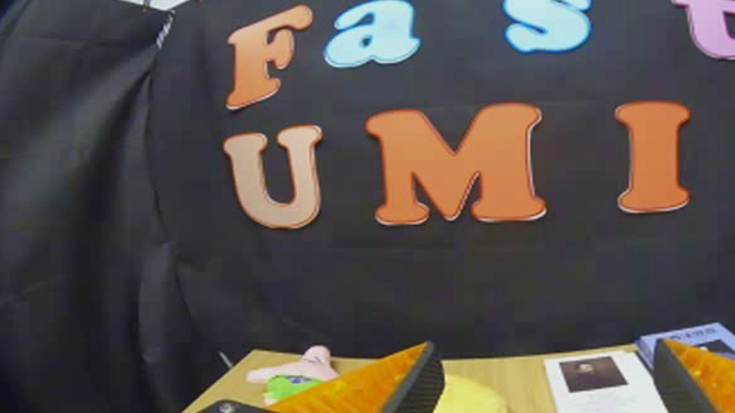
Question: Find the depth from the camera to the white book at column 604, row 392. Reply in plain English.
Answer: Roughly 59.1 centimeters.

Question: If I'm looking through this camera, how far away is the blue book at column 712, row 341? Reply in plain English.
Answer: 59.2 centimeters.

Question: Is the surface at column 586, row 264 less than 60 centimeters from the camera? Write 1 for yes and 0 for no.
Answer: 0

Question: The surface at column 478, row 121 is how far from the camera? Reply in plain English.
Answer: It's 86.0 centimeters away.

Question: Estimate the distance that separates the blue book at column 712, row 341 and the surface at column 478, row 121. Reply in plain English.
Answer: roughly 75.9 centimeters

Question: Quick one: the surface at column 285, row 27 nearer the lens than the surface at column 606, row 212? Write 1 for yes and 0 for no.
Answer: 0

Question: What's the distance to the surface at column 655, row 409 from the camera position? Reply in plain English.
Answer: Roughly 48.3 centimeters.

